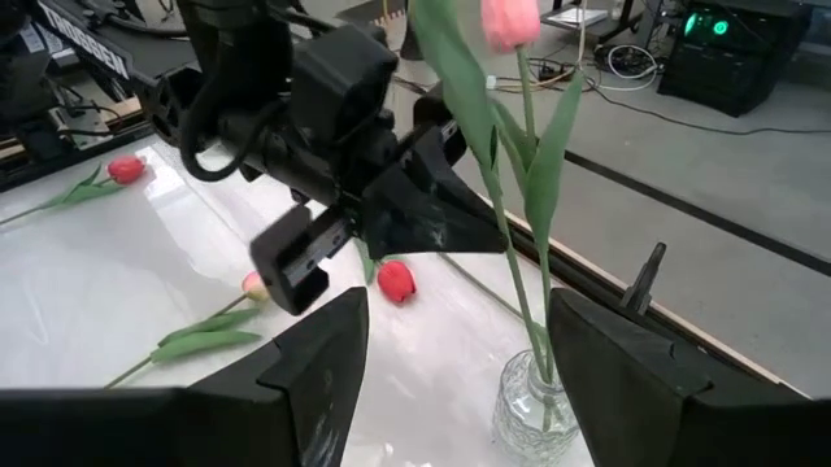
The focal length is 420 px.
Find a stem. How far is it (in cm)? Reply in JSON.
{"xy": [35, 208], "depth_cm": 57.9}
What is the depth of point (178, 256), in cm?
50.6
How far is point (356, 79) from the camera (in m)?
0.197
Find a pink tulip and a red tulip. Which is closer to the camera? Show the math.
Pink tulip: at (517, 26), depth ≈ 22.2 cm
Red tulip: at (396, 283), depth ≈ 43.8 cm
Depths: 22.2 < 43.8
Answer: pink tulip
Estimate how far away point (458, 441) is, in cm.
33.9
